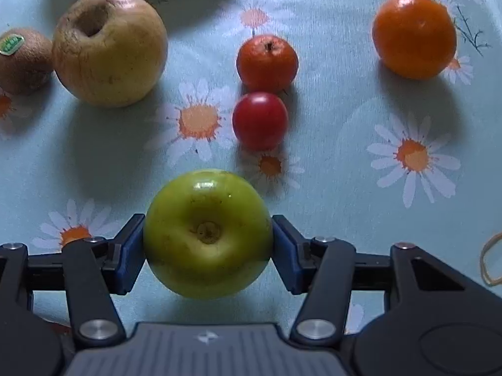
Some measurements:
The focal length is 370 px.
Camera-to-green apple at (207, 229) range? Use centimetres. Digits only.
11.4

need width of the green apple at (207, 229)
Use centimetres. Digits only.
4.2

